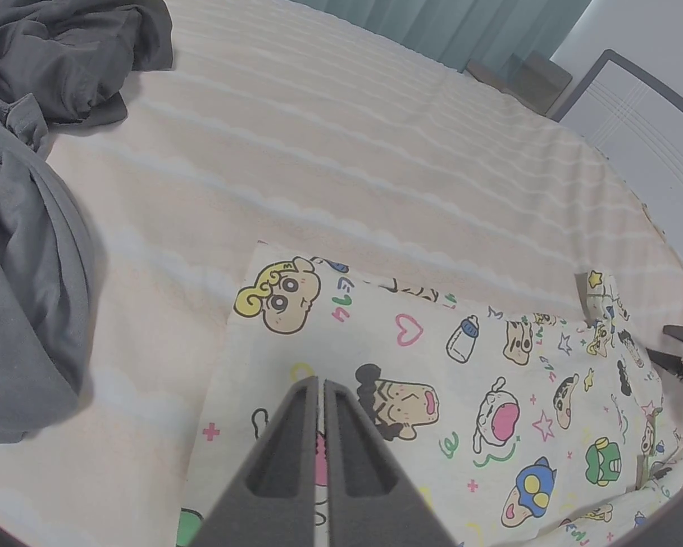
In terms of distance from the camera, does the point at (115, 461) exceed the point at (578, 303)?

no

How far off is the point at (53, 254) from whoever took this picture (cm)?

9.9 cm

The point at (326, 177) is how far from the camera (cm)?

25.0 cm

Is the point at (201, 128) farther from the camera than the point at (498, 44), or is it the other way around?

the point at (498, 44)

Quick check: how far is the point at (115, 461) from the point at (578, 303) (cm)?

45.8 cm

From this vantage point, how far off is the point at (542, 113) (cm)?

105.7 cm

